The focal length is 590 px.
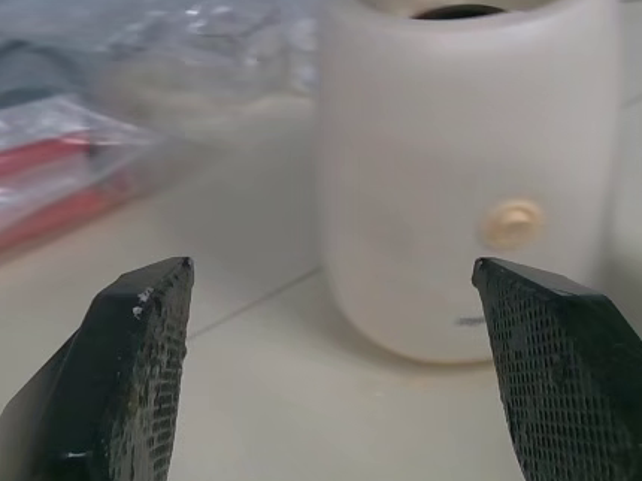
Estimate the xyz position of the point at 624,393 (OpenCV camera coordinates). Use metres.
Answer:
(0.033, 0.017, 0.066)

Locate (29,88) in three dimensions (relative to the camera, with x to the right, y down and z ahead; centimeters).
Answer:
(-21.7, -11.3, 42.0)

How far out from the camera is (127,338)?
0.220 feet

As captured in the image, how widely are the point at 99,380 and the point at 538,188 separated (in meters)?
0.186

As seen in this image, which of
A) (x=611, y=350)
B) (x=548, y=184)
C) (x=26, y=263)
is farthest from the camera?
(x=26, y=263)

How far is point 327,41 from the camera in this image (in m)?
0.224

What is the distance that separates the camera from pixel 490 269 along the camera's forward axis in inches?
4.00

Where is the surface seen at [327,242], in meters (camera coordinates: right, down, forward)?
(0.002, 0.001, 0.272)

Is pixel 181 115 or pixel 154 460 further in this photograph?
pixel 181 115

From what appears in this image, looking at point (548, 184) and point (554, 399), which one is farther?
point (548, 184)

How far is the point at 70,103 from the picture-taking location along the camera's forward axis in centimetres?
40.4

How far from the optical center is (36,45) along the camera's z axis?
17.90 inches

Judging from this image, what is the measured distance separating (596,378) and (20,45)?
514 millimetres

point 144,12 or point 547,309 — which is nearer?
point 547,309

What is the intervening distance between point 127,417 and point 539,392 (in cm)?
5.4

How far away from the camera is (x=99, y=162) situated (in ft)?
1.263

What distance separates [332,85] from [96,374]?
0.597 feet

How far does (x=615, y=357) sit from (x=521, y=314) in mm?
18

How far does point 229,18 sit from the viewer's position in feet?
1.594

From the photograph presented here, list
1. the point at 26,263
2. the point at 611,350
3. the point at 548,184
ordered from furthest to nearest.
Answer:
the point at 26,263, the point at 548,184, the point at 611,350

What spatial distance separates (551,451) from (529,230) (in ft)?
0.520

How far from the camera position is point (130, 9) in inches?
18.90

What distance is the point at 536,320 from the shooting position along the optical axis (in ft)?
0.269
